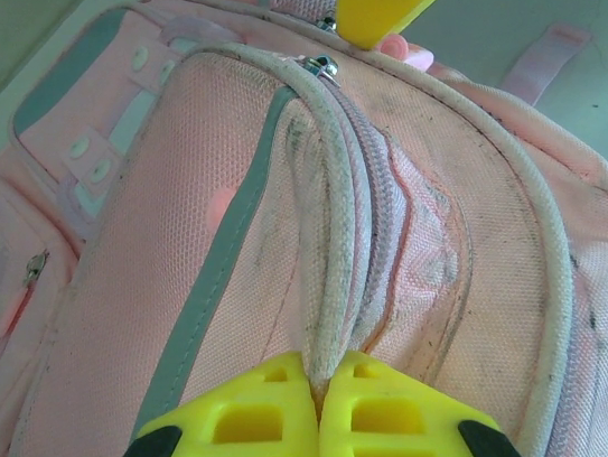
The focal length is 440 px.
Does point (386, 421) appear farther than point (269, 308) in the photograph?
No

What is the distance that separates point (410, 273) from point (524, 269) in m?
0.032

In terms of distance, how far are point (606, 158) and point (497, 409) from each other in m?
0.213

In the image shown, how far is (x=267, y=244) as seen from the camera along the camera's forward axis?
4.39 inches

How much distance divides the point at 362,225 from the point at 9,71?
0.502 metres

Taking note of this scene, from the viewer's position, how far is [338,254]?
0.088 meters

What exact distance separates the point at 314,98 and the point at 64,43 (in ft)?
1.430

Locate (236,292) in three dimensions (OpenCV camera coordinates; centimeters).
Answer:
(-1.7, 1.6, 11.4)

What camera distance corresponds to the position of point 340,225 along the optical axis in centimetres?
9.0

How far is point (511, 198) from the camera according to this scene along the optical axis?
123mm

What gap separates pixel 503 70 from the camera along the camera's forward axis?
28.6cm

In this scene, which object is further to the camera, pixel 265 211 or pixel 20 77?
pixel 20 77

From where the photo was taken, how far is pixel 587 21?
0.280 metres

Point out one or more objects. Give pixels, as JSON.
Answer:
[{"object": "student bag", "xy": [199, 281]}]

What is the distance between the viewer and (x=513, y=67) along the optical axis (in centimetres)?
28.5

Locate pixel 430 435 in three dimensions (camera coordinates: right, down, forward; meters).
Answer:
(0.018, 0.029, 0.062)

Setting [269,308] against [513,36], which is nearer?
[269,308]

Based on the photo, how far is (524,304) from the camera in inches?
4.36
